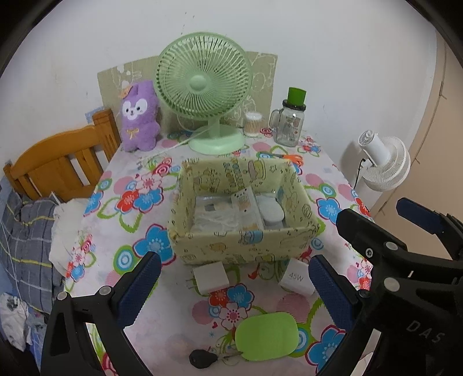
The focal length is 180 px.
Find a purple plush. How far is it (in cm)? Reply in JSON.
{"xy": [139, 108], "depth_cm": 41.2}
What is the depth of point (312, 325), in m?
0.205
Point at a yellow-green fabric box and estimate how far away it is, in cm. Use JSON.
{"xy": [217, 176], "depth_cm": 32.2}
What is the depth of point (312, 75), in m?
0.470
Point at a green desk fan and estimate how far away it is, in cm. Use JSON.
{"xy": [203, 77], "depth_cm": 28.1}
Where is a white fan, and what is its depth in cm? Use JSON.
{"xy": [381, 148], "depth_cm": 52.5}
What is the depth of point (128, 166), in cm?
44.1
